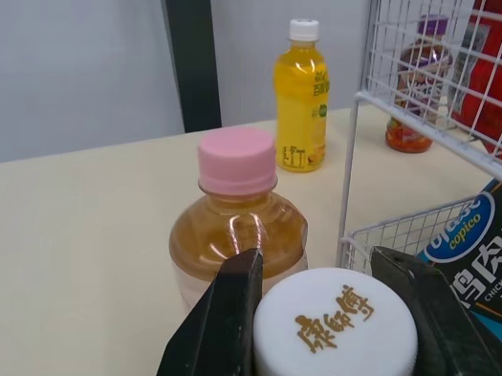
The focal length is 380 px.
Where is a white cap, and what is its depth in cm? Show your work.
Location: (337, 353)
Edge pixels: (256, 360), (415, 360)
Size in the image = 415 - 256 = 159 px
True size ≈ 2.8 cm
Depth = focal length * true size / size in the image = 380 * 2.8 / 159 = 6.7 cm
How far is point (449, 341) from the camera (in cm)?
6.1
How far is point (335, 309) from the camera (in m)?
0.072
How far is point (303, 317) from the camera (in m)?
0.071
